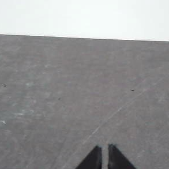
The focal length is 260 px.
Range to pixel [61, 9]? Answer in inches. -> 27.5 inches
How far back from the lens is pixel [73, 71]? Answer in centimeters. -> 53.2 centimeters
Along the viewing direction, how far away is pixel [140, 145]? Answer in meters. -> 0.333 meters
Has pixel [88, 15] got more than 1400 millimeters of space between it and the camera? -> No
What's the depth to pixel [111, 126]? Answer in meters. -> 0.368 meters
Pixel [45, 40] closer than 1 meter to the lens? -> Yes
